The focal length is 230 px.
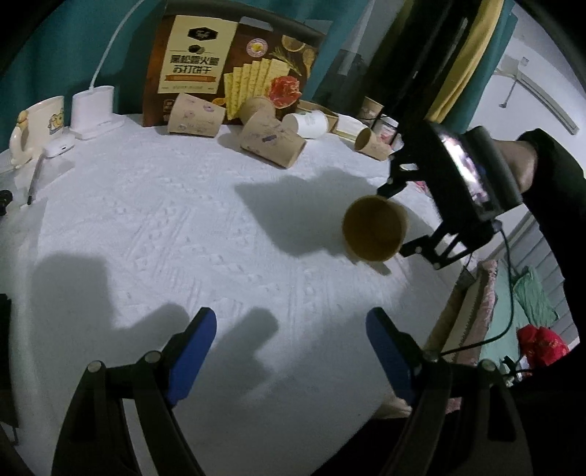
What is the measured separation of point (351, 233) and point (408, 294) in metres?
0.10

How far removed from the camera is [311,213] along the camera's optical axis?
0.28 meters

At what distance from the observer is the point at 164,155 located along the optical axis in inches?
10.27

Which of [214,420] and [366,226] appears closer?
[214,420]

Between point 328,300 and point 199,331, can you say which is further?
point 328,300

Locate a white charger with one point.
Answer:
(93,110)

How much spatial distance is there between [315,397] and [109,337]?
15.1 centimetres

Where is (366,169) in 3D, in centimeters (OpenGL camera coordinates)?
(17.3, 18.5, -47.4)

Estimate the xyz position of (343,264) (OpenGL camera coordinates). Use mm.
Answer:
(57, -16, -237)

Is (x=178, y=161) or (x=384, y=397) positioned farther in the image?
(x=178, y=161)

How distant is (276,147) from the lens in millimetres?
305

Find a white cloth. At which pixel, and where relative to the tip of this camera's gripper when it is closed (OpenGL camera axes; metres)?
(183,227), offset (-0.100, 0.056, -0.064)

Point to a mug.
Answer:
(37, 125)

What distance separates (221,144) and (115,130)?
0.697ft

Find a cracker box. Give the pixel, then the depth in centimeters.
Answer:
(234, 66), 30.2 centimeters

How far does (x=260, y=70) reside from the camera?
33.2 cm

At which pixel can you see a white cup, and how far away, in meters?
(308, 125), 0.427 meters

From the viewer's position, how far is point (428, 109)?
0.84m

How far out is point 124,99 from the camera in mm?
306

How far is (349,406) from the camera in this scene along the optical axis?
0.449 ft

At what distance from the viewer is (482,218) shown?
0.382 ft

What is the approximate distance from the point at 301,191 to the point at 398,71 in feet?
4.05
